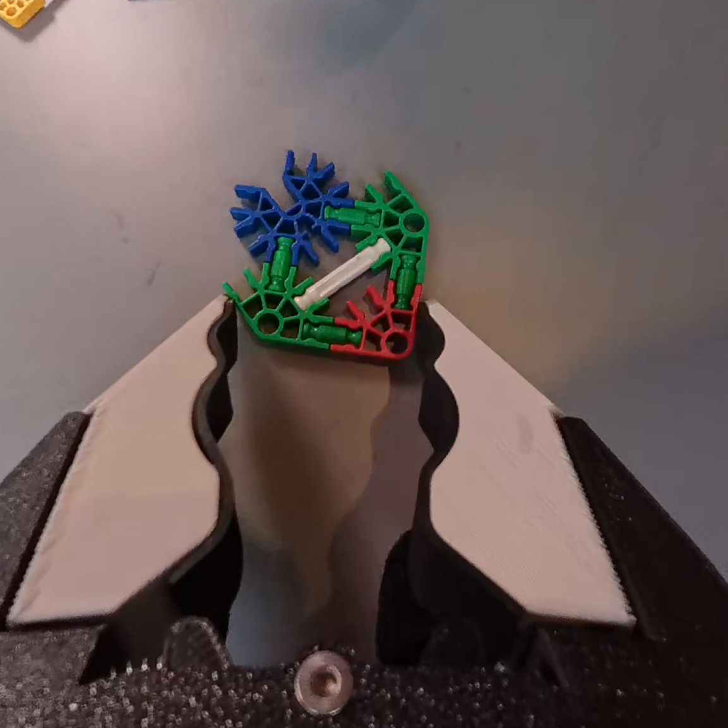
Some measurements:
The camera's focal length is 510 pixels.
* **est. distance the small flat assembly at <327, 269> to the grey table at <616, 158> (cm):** 9.9
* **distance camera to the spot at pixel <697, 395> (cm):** 15.4
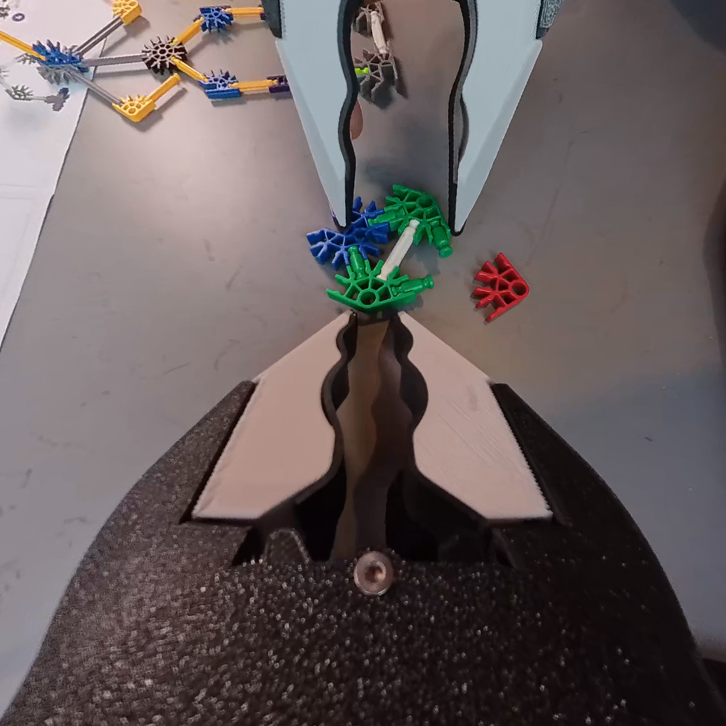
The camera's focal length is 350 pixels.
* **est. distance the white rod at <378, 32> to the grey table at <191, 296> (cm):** 17.9
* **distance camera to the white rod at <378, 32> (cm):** 18.7
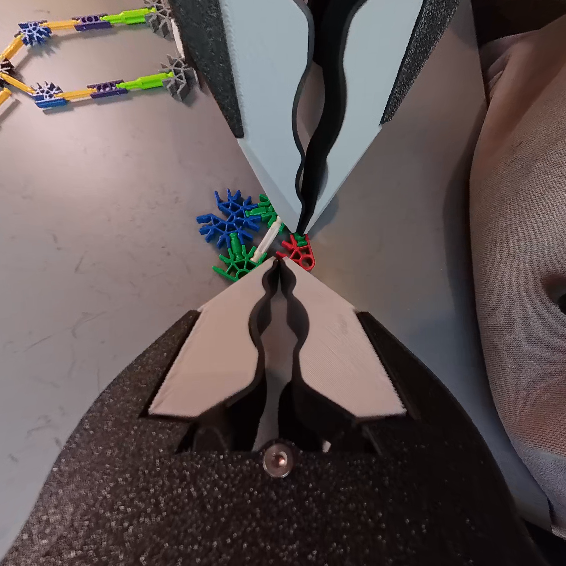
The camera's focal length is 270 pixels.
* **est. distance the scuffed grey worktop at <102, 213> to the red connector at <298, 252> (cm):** 12.1
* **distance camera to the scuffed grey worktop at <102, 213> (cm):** 16.4
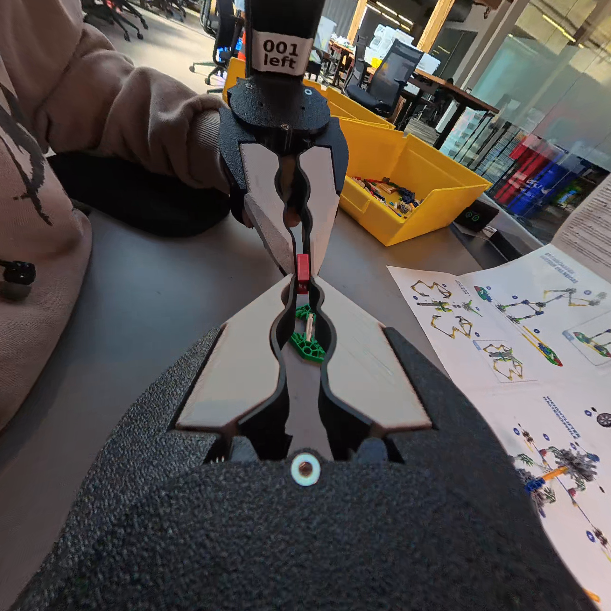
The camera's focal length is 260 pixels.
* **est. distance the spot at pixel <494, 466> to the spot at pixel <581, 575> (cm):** 24.7
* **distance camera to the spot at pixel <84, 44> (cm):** 23.5
